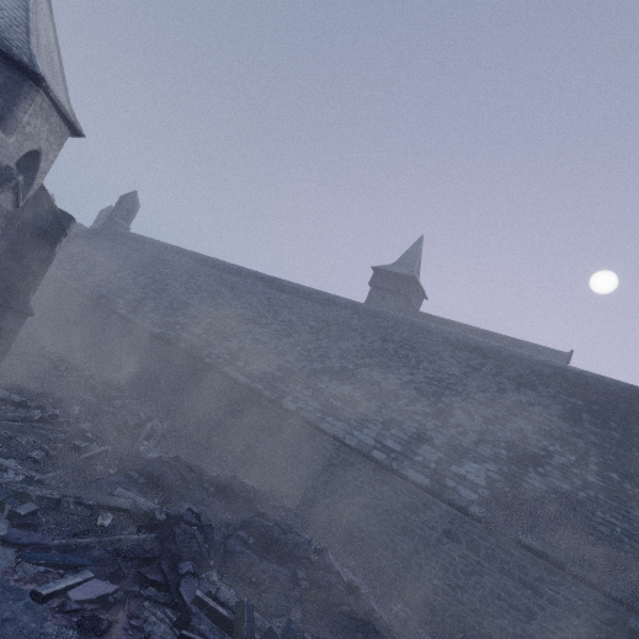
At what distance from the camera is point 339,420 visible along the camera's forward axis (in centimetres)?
1327

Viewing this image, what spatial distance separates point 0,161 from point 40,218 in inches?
117

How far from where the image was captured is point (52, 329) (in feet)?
79.1

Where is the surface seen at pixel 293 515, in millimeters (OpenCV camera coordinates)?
(-811, 6095, 12011)

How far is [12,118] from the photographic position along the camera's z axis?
896 centimetres

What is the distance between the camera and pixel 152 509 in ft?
23.6

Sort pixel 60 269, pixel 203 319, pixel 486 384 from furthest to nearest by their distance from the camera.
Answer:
pixel 60 269 → pixel 203 319 → pixel 486 384

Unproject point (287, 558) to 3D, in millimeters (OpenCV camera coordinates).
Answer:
(-688, 5109, 8218)

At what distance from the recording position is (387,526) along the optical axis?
435 inches

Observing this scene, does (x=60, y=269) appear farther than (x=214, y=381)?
Yes

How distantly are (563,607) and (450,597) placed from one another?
8.14 feet

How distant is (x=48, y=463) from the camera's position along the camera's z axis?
7.87 meters

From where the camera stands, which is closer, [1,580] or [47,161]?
[1,580]

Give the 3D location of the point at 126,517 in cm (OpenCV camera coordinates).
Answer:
(-368, 378, 730)

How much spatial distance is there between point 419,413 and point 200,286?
16.6 metres

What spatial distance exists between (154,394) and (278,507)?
933 cm

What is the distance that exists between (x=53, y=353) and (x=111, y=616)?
1404 cm

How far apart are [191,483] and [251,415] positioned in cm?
535

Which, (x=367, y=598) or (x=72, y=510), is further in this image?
(x=367, y=598)

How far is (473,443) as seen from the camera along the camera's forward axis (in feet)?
40.2

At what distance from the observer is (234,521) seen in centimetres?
897

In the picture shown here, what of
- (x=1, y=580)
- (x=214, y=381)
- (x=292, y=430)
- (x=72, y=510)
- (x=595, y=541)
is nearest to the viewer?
(x=1, y=580)

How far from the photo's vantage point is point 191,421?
1601 cm
